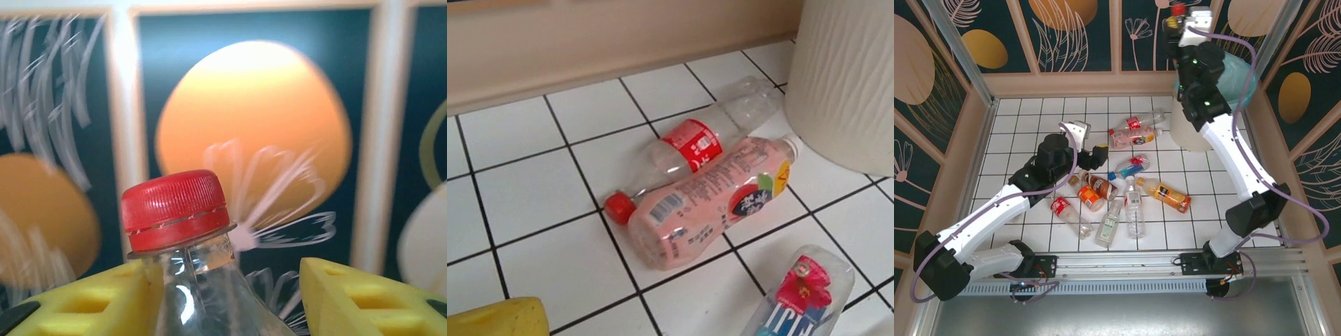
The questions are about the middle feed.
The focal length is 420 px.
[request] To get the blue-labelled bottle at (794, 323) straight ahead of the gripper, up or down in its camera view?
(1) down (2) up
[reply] (1) down
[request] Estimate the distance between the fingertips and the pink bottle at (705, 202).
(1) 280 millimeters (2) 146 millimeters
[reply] (1) 280 millimeters
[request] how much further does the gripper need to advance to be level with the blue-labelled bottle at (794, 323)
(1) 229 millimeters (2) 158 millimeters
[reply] (2) 158 millimeters
